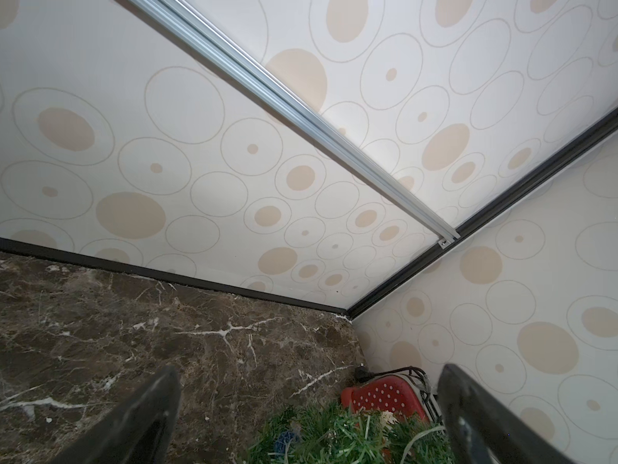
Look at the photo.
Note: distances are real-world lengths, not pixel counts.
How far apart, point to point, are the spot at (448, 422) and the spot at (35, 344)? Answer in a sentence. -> The vector from the spot at (448, 422) to the spot at (35, 344) has a length of 50.6 cm.
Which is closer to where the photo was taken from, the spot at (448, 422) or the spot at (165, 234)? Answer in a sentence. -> Of the spot at (448, 422) and the spot at (165, 234), the camera is closer to the spot at (448, 422).
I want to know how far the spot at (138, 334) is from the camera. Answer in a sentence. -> Measured from the camera, the spot at (138, 334) is 44.5 cm away.
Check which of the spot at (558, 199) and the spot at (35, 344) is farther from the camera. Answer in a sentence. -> Ranking the spot at (558, 199) and the spot at (35, 344) by depth, the farther comes out as the spot at (558, 199).
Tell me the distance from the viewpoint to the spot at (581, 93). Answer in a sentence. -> The z-distance from the camera to the spot at (581, 93) is 55.0 cm.
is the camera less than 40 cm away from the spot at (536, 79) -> No.
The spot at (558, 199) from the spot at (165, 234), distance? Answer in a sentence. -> From the spot at (558, 199) to the spot at (165, 234) it is 93.7 cm.
